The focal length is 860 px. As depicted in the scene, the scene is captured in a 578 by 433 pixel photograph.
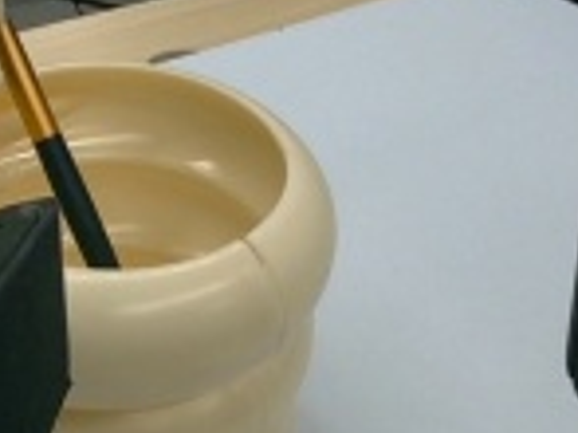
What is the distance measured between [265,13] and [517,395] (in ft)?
1.044

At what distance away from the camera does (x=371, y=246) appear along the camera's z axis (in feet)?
1.098

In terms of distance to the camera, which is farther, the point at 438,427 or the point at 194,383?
the point at 438,427

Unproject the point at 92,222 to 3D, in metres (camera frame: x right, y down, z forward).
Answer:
(-0.045, 0.001, 0.194)

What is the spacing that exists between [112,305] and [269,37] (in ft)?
1.067

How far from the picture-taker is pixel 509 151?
402mm

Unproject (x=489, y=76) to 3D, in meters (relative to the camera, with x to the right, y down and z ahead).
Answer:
(0.106, -0.074, 0.457)

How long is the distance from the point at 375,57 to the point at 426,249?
15.5 cm

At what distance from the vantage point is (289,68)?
1.430 ft

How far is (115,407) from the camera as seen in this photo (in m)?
0.170

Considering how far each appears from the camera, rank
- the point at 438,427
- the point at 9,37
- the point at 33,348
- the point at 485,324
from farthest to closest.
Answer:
the point at 485,324 > the point at 438,427 > the point at 9,37 > the point at 33,348

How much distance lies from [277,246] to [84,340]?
0.043 metres

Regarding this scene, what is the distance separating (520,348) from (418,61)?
20.5cm

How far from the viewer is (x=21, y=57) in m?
0.198

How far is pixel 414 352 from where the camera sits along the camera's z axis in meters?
0.294

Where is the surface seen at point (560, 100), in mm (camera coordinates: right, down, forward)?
(140, -60, 446)

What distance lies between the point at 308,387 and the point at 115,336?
0.420ft

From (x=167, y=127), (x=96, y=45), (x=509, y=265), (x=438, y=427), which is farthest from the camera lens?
(x=96, y=45)

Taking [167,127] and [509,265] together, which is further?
[509,265]

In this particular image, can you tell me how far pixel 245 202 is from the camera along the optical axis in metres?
0.223

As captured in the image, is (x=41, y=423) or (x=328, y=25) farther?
(x=328, y=25)

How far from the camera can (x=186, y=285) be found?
16.2 cm

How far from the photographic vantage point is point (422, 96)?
0.432 meters
